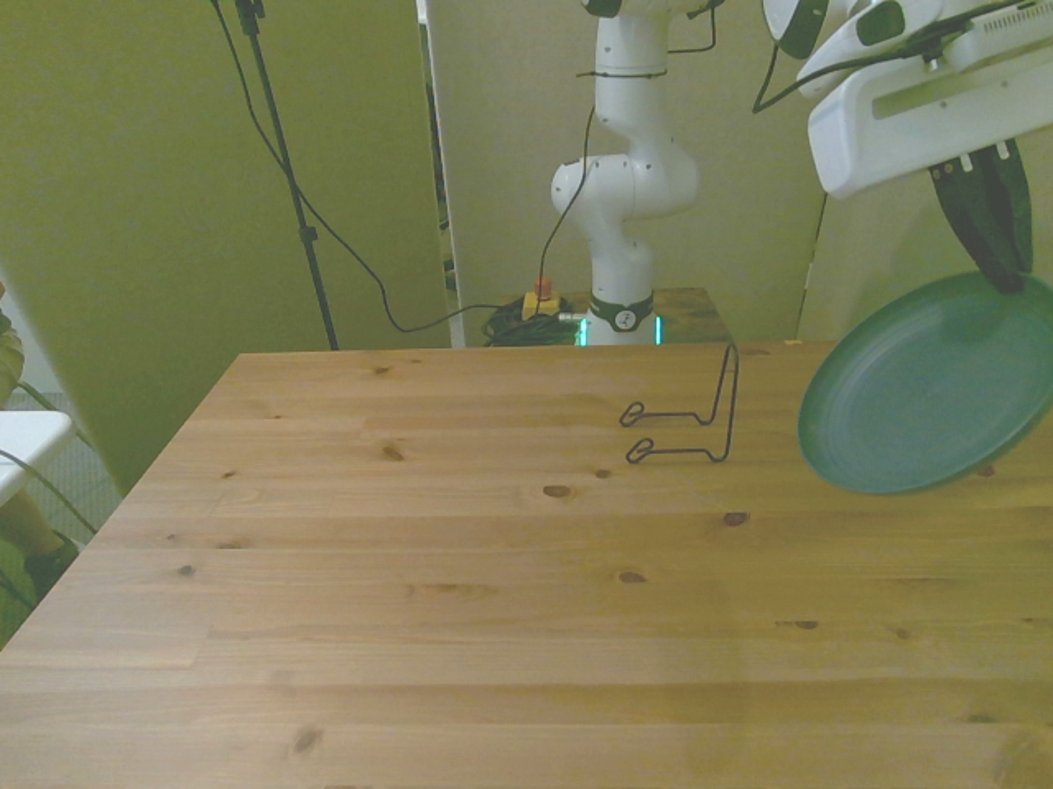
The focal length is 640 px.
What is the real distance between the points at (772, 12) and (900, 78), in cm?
16.6
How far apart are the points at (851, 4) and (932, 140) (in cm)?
11.7
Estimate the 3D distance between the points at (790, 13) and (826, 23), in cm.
2.9
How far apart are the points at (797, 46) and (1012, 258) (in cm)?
24.4
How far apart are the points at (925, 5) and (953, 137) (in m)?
0.084
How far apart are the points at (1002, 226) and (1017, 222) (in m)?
0.011
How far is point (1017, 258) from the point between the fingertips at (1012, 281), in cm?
1.7
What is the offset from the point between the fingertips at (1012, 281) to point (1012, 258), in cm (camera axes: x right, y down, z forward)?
-0.9, -1.4, -1.1
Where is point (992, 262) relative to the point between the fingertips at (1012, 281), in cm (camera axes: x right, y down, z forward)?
-1.7, -1.3, -0.4
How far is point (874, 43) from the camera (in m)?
0.408
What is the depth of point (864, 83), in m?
0.419
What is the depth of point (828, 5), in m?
0.481
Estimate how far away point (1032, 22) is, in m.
0.426
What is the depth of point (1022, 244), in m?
0.434
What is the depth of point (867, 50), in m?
0.410
